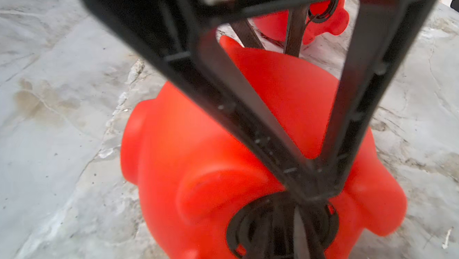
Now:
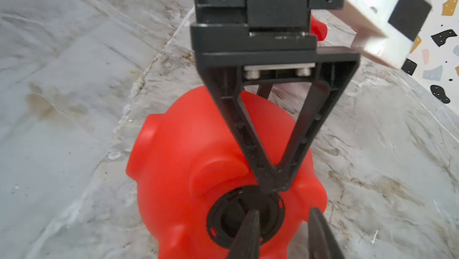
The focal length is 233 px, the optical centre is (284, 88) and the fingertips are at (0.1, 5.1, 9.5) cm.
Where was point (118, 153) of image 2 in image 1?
[110, 150]
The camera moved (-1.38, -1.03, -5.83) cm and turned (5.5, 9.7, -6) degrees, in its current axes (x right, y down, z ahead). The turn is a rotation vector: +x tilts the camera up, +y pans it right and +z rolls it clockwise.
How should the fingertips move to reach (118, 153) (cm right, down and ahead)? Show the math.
Same point in image 1: (110, 150)
Lens distortion: small
Without the rotation = (110, 150) rotated by (-5.5, -9.7, 6) degrees = (23, 163)
Disparity in x = 23 − 118 = -95 px
Pixels from centre = 23 − 284 = -261 px
Depth = (focal length × move right − pixels from centre × move ahead) / disparity = (233 × (-1.38) − (-261) × (-5.83)) / (-95) = (-321.54 − 1521.63) / (-95) = -1843.17 / (-95) = 19.4 cm
Right of the camera ≈ -13.9 cm
Down from the camera ≈ 5.1 cm
Offset = (right, down, depth) − fingertips = (-13.9, 5.1, 19.4) − (0.1, 5.1, 9.5) = (-14.0, 0.0, 9.9) cm
Between the fingers? no
